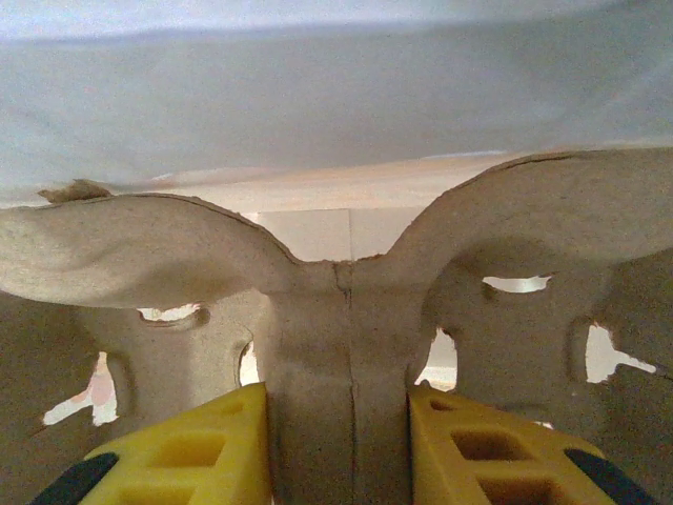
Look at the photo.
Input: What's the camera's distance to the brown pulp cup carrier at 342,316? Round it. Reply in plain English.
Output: Measured from the camera, the brown pulp cup carrier at 342,316 is 8 centimetres away.
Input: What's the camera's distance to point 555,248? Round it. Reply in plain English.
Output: Measured from the camera, point 555,248 is 8 centimetres away.
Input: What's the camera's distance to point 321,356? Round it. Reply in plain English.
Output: Measured from the camera, point 321,356 is 8 centimetres away.
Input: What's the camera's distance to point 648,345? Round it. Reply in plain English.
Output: Measured from the camera, point 648,345 is 10 centimetres away.
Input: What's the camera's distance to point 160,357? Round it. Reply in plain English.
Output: Measured from the camera, point 160,357 is 11 centimetres away.
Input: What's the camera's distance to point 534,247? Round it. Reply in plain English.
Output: Measured from the camera, point 534,247 is 9 centimetres away.
